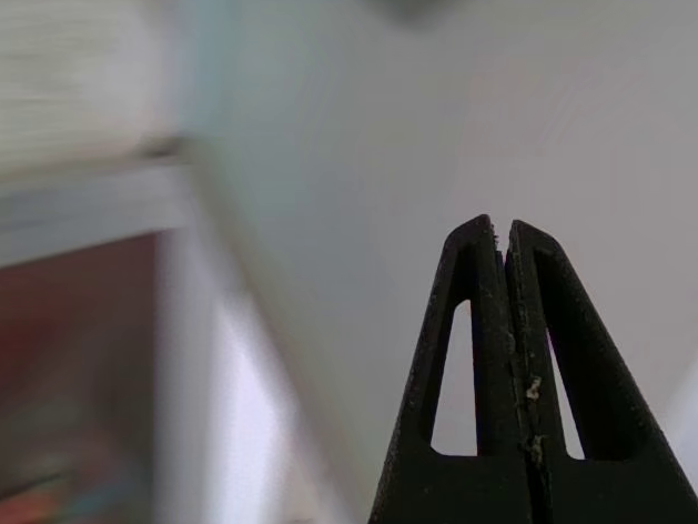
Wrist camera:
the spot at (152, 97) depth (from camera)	74.1 centimeters.
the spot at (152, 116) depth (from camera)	75.2 centimeters.
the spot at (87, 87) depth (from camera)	70.5 centimeters.
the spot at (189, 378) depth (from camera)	94.5 centimeters.
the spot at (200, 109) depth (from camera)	72.7 centimeters.
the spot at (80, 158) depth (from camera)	73.3 centimeters.
